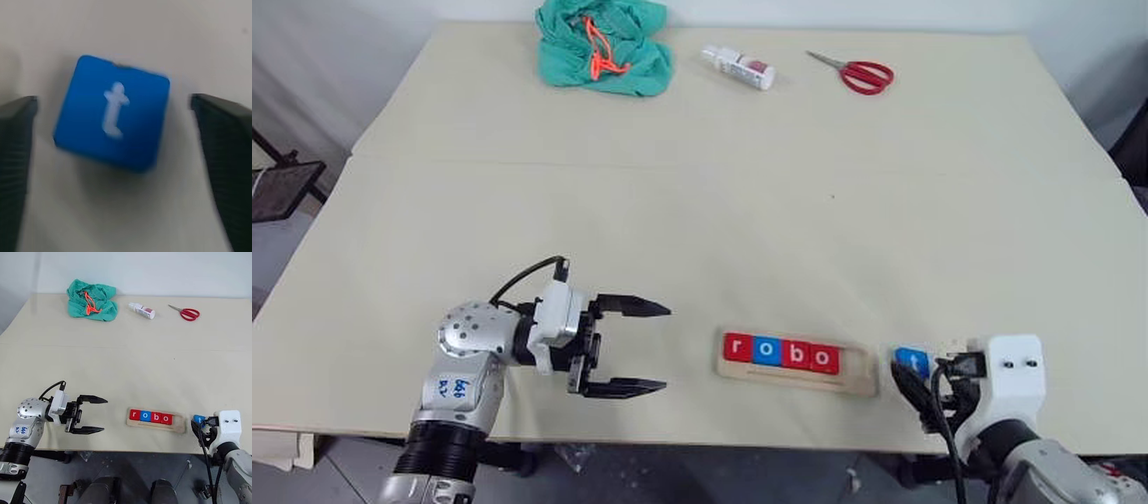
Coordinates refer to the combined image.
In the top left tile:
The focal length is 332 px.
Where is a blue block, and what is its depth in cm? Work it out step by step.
Position in the image: (113, 113)
Opposite edges: (64, 100), (162, 127)
Size in pixels = √((162 - 64)² + (127 - 100)²) = 102 px
Real size ≈ 3.1 cm
Distance = focal length · real size / size in pixels = 332 · 3.1 / 102 = 10.1 cm
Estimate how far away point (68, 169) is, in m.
0.106
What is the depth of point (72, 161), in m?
0.107
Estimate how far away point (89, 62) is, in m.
0.106
